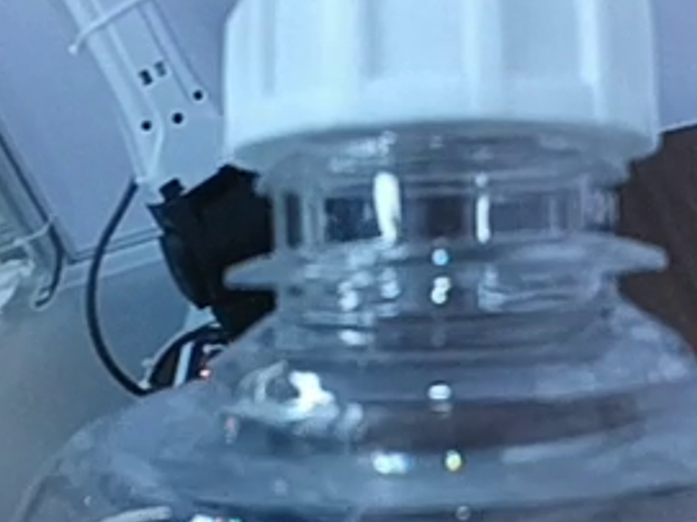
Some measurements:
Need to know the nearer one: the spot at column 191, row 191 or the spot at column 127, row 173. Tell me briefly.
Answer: Looks like the spot at column 191, row 191.
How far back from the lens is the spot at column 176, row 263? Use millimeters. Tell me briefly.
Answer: Looks like 516 mm.
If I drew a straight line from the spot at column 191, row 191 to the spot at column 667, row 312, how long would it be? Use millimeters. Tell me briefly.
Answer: Best guess: 290 mm.
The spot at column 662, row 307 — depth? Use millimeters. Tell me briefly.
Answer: Around 506 mm.
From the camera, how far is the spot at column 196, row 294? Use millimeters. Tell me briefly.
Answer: Around 529 mm.
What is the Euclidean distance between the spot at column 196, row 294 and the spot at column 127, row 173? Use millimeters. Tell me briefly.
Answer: roughly 273 mm
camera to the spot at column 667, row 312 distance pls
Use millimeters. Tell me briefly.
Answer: It's 503 mm away.
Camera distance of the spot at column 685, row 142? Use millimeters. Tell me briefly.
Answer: Its depth is about 641 mm.
